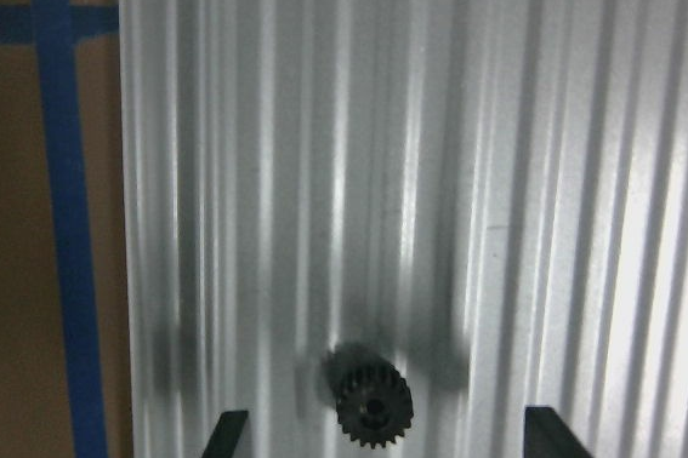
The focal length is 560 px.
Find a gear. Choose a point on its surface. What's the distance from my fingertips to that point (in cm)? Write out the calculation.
Where the fingertips would meet: at (384, 430), depth ≈ 16.0 cm
Gear: at (374, 406), depth ≈ 16.1 cm
Ahead = object depth - fingertip depth = 16.1 - 16.0 = 0.1 cm
Right of the fingertips ≈ -0.3 cm
Down from the fingertips ≈ -0.6 cm
Total distance = √(ahead² + right² + down²) = √(0.1² + (-0.3)² + (-0.6)²) = 0.7 cm
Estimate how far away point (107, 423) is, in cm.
17.0
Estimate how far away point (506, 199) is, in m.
0.160
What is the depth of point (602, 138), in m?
0.158
